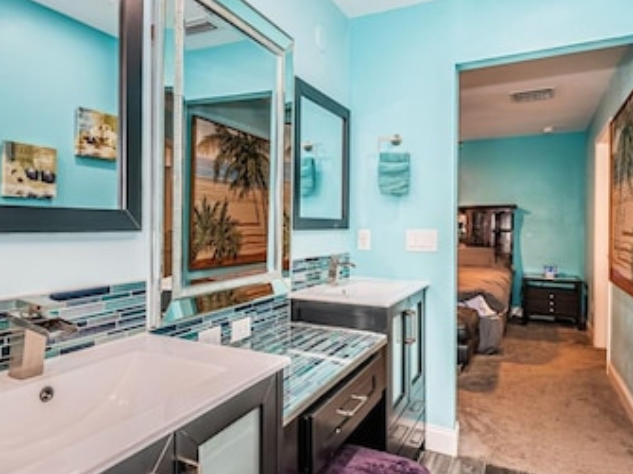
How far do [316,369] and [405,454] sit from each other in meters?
1.10

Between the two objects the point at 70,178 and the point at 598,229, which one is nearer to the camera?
the point at 70,178

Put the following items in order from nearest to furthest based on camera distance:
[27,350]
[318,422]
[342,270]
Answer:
[27,350] → [318,422] → [342,270]

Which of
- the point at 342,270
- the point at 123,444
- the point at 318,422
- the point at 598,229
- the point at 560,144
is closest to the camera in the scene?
the point at 123,444

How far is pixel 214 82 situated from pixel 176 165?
0.39 m

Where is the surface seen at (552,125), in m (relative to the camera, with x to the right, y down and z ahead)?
(2.90, -1.37, 6.41)

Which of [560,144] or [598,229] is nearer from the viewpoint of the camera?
[598,229]

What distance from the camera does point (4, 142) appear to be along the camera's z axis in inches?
42.4

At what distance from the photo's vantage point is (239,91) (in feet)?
6.28

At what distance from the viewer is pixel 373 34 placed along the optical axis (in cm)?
308

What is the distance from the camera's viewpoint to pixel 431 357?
2.90 metres

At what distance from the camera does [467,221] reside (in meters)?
7.43

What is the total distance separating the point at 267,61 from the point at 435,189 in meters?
1.28

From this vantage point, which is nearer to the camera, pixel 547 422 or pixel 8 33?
pixel 8 33

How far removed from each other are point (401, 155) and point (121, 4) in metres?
1.88

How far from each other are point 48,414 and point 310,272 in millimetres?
1662

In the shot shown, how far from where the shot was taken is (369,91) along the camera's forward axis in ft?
10.1

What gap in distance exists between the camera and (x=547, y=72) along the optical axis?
4.18 m

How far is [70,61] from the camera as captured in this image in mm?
1244

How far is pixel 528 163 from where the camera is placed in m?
7.25

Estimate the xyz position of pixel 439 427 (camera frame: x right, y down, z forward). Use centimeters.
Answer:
(70, 111, 285)

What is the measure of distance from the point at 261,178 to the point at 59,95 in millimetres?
967

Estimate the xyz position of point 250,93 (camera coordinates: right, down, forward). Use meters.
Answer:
(-0.28, -0.58, 2.00)
